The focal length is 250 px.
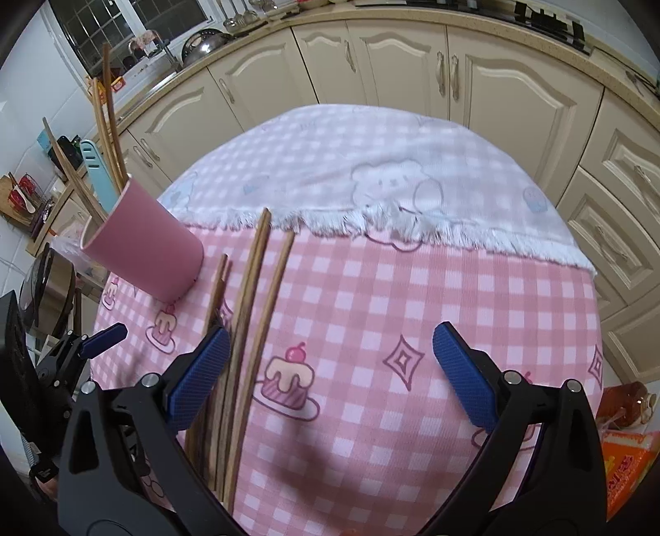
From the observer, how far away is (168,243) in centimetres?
19.0

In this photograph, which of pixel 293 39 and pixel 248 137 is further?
pixel 293 39

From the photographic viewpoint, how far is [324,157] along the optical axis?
25.4 cm

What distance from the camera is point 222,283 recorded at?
0.21 m

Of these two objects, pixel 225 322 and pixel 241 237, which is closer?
pixel 225 322

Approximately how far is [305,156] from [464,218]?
0.576 feet

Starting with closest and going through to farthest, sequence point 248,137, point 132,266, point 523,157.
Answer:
point 132,266
point 248,137
point 523,157

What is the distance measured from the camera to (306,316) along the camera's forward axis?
175mm

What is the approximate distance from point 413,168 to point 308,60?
1143 millimetres

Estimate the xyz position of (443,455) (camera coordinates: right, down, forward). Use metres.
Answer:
(0.066, 0.120, 0.105)

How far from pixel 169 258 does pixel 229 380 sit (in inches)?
4.59

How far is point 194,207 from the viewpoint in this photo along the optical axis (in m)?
0.28

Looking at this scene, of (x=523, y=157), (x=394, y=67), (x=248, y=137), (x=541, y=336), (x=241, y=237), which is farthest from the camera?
(x=394, y=67)

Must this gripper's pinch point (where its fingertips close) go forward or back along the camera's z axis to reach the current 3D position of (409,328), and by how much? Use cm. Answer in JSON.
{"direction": "forward", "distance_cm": 2.3}

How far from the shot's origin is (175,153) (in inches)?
37.05

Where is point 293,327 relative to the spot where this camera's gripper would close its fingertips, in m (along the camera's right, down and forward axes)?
(-0.029, 0.016, 0.045)

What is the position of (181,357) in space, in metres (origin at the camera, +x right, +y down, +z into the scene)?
(-0.059, 0.040, 0.080)

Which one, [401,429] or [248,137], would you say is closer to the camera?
[401,429]

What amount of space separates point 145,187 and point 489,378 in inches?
52.02

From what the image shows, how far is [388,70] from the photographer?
2.234 feet

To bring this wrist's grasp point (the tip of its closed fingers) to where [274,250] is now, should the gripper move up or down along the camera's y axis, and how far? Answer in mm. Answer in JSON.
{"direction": "up", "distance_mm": 40}

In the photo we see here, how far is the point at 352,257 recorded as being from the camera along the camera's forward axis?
18.9 centimetres

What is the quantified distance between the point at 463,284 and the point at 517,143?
59.9cm

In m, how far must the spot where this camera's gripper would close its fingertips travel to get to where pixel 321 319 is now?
0.04

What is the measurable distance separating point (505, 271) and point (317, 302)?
0.453 ft

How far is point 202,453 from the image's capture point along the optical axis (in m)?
0.13

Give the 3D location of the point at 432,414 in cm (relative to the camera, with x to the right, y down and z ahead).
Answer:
(6.0, 9.6, 12.1)
